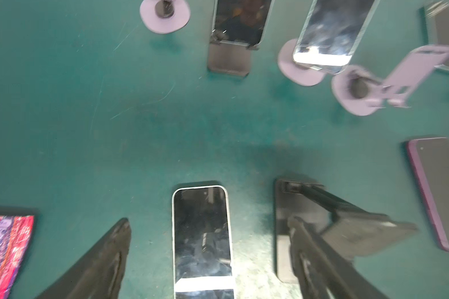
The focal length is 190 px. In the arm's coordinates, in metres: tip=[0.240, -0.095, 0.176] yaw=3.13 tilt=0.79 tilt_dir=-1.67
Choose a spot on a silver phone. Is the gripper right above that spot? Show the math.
Silver phone: pixel (202, 236)
Going straight down, the gripper lands at: (196, 205)
Error right in the picture ≈ 0.007 m
Error up in the picture ≈ -0.035 m
Picture right, in the arm's axes = (cos(yaw), sin(yaw)) = (cos(3.13), sin(3.13)) = (-1.000, 0.012)
Picture up, in the arm's axes = (-sin(yaw), cos(yaw)) = (-0.012, -1.000)
Move = error right · picture right + error up · picture up = 0.007 · (-1.000, 0.012) + (-0.035) · (-0.012, -1.000) = (-0.007, 0.035) m
New position = tip + move = (0.240, -0.095) + (-0.007, 0.035) = (0.233, -0.060) m
Length of the move = √((-0.007)² + 0.035²) = 0.036 m
Lined up (within 0.02 m)? 0.036 ≥ 0.02, so no
